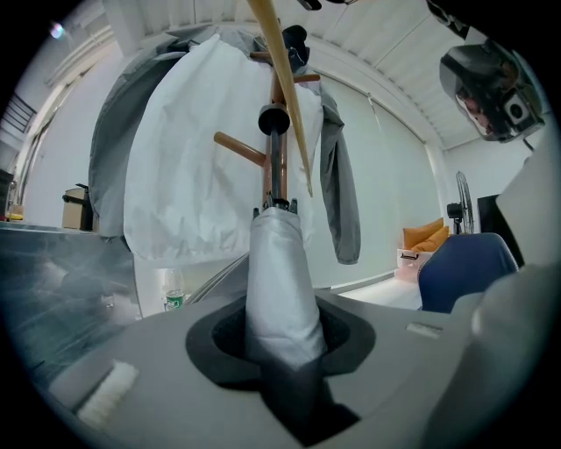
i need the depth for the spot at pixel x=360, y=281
88.3 cm
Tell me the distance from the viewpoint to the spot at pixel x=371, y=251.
90.1 cm
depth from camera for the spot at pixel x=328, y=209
35.6 cm
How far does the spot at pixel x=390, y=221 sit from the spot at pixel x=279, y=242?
130.7 cm
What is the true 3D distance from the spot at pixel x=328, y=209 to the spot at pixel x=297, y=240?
29.5 cm
